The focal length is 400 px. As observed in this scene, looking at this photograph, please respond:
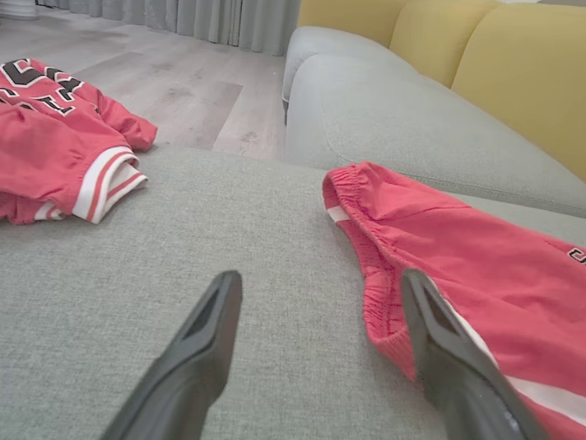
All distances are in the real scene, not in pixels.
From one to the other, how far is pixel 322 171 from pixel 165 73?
2115 millimetres

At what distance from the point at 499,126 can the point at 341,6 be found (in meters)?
2.054

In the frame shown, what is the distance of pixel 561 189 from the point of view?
67.8 cm

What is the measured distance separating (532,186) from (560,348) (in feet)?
1.802

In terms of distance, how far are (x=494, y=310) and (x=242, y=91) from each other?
2.232 meters

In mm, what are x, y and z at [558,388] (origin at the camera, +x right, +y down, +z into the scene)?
(142, 90, 197)

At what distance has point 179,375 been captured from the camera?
71 millimetres

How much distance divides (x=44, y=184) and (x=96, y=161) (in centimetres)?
4.5

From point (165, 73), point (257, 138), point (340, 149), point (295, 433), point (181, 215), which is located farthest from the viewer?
point (165, 73)

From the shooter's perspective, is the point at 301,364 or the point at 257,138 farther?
the point at 257,138

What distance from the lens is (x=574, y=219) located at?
469mm

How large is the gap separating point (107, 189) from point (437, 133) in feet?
2.035

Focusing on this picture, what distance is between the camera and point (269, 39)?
3.610 meters

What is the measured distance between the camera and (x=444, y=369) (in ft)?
0.247

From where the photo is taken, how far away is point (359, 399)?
187 millimetres

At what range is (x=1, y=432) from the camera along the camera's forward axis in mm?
154

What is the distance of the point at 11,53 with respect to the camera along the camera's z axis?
205.9cm

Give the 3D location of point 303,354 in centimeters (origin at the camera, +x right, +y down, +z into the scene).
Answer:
(0.5, 7.0, 20.4)

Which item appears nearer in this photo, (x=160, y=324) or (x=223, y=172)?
(x=160, y=324)

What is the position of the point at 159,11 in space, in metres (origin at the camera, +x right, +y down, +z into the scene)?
(-1.107, -1.736, 3.514)

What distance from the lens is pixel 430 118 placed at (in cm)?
82.6

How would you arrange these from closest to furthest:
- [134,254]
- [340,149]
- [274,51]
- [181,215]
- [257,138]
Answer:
[134,254] < [181,215] < [340,149] < [257,138] < [274,51]

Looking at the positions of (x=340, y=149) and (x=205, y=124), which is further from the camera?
(x=205, y=124)
